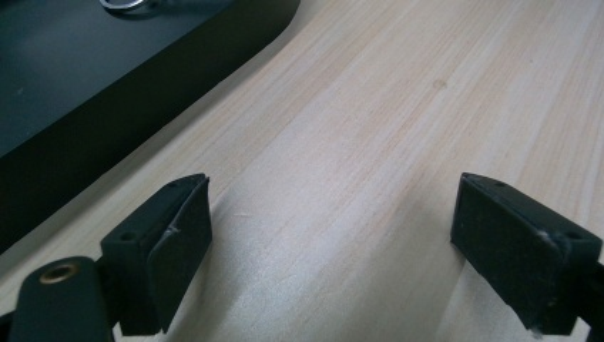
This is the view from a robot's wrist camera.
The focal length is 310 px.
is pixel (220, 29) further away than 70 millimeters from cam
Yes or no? yes
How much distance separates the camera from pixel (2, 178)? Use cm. ~8.5 centimeters
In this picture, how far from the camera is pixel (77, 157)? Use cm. ~10.0 centimeters
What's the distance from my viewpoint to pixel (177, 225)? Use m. ~0.069 meters
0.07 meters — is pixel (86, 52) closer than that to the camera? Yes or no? no
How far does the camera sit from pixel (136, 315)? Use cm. ~6.2 centimeters
